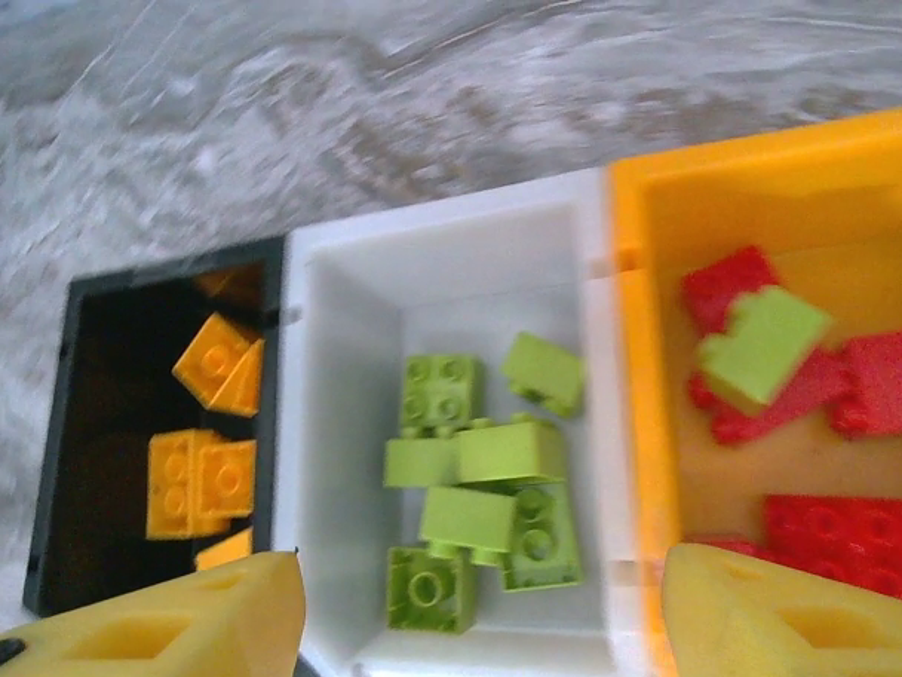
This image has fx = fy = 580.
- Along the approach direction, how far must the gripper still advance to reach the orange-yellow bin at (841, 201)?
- 12.4 cm
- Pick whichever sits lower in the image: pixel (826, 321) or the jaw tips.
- The jaw tips
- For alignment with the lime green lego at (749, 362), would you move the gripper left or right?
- Right
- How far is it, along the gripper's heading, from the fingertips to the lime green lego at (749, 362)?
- 8.2 cm
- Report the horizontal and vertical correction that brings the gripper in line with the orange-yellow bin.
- Right 12.0 cm / up 3.8 cm
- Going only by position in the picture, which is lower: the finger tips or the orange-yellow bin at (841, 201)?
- The finger tips
